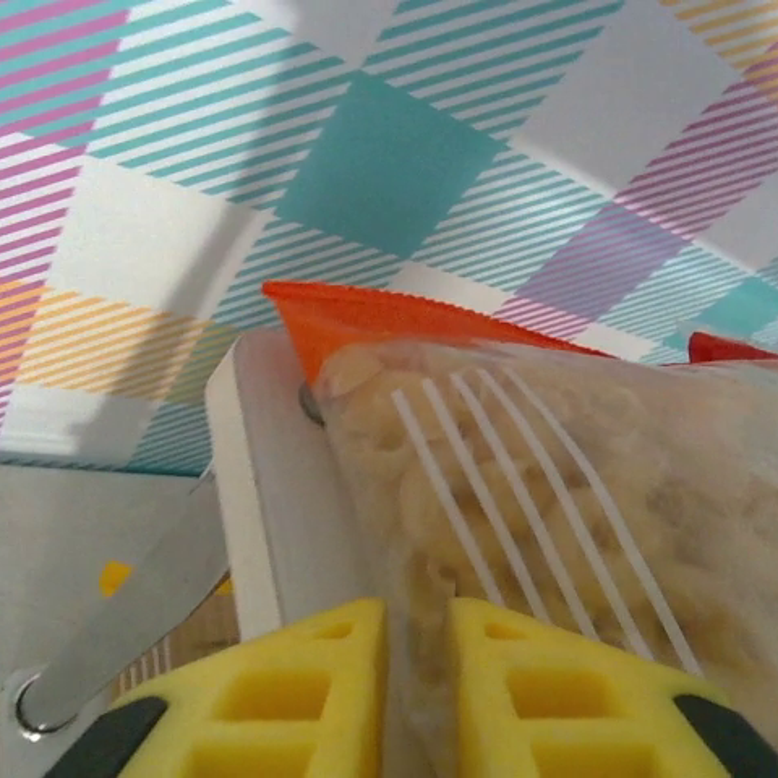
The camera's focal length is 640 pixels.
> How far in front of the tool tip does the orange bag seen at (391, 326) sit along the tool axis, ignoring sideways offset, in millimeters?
Approximately 76 mm
